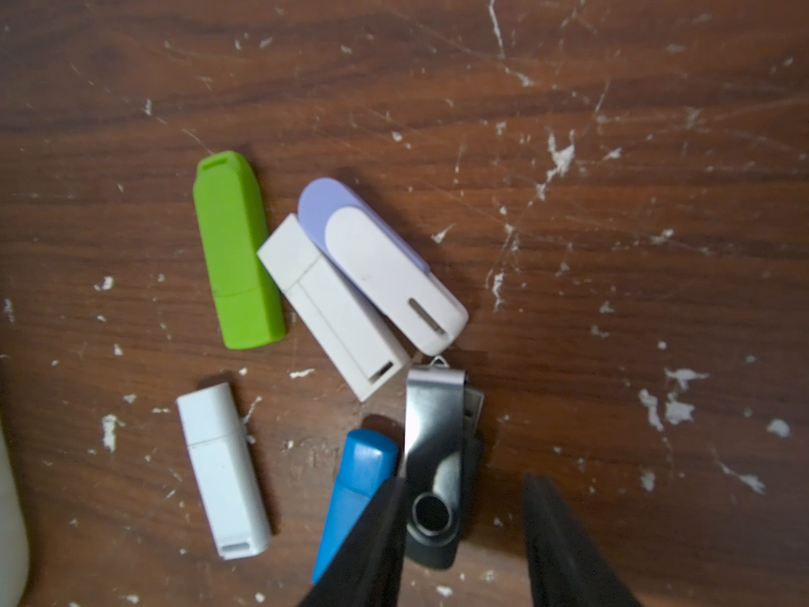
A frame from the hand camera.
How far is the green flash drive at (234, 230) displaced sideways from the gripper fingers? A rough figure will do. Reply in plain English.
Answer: Lining my fingers up with the green flash drive at (234, 230) takes a sideways move of 3 in to the left.
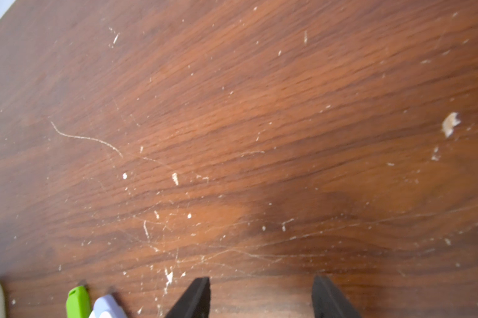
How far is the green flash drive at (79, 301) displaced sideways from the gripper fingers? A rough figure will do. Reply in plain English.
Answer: Lining my fingers up with the green flash drive at (79, 301) takes a sideways move of 6 in to the left.
